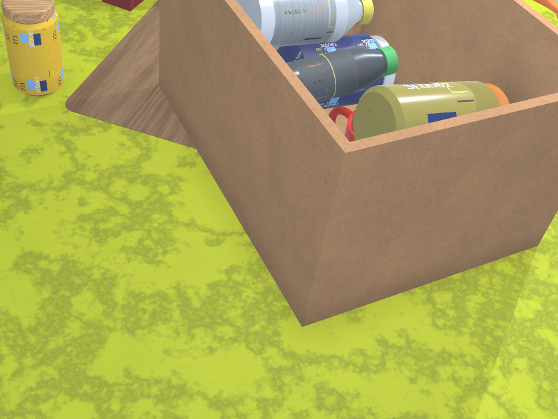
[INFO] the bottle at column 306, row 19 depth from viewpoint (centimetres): 72.0
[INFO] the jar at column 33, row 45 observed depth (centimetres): 82.4
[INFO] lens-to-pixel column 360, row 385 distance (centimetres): 64.9
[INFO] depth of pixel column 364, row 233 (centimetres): 62.0
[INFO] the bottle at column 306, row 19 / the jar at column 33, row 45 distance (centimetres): 32.6
